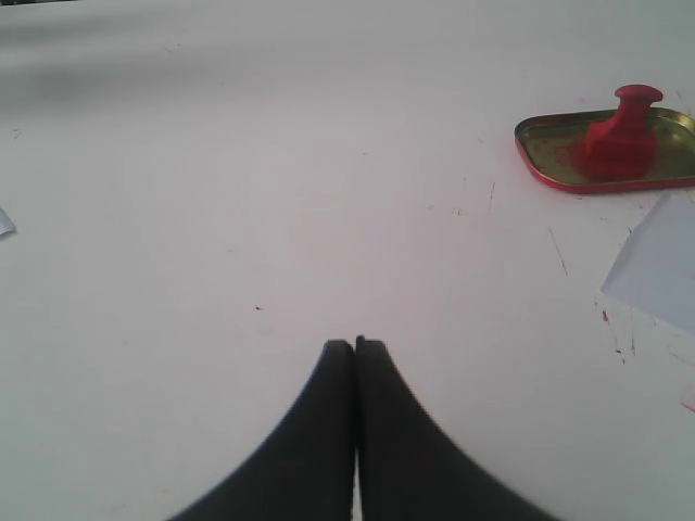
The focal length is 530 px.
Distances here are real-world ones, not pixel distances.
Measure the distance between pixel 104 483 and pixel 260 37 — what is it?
0.527 m

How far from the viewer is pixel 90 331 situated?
316 mm

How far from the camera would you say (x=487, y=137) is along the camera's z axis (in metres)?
0.471

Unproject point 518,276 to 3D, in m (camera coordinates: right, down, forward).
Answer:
(0.110, 0.025, 0.341)

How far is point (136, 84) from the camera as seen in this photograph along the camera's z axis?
561 mm

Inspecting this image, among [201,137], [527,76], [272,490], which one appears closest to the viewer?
[272,490]

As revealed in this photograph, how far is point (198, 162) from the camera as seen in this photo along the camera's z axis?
1.478ft

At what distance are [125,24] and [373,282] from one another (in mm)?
544

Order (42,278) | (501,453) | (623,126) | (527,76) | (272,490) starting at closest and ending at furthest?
1. (272,490)
2. (501,453)
3. (42,278)
4. (623,126)
5. (527,76)

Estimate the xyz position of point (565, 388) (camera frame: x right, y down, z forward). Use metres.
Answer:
(0.114, 0.079, 0.279)

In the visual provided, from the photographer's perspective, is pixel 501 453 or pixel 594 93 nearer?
pixel 501 453

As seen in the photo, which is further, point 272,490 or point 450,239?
point 450,239

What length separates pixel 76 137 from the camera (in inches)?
19.06

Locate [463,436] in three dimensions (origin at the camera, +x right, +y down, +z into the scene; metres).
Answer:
(0.056, 0.096, 0.258)

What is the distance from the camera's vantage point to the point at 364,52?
60.2 centimetres

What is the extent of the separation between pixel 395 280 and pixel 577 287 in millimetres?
112

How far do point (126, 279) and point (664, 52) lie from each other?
1.935ft

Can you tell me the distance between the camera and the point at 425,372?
28.6 cm

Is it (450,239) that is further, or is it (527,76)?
(527,76)

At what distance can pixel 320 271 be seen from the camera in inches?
13.78

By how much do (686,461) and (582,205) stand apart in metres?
0.194

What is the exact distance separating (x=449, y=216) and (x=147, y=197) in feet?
0.756

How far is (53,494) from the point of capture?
246mm
